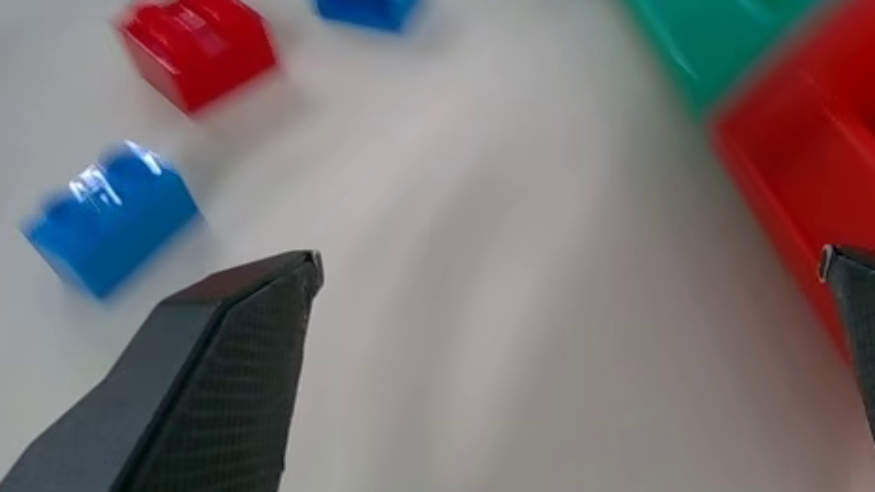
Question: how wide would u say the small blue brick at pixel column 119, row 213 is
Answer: 3.4 centimeters, roughly.

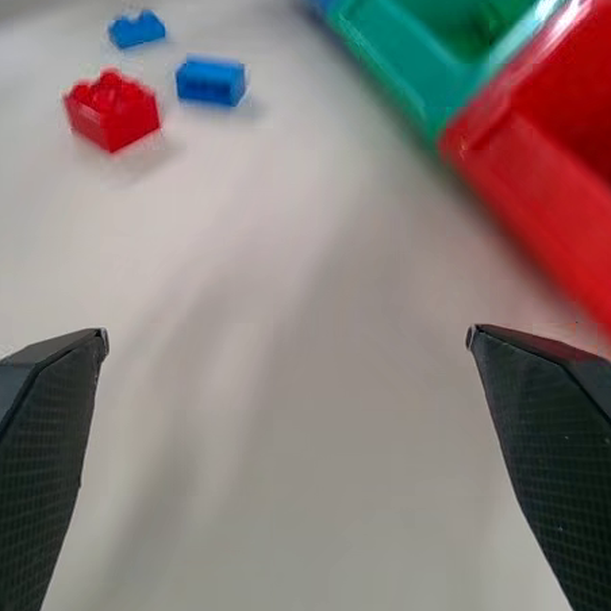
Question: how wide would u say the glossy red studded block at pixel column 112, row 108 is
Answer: 4.1 centimeters, roughly.

